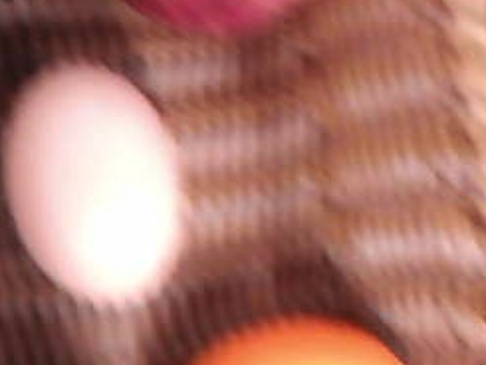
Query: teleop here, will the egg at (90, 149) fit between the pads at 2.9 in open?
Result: yep
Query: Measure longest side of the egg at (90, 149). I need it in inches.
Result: about 2.4 in
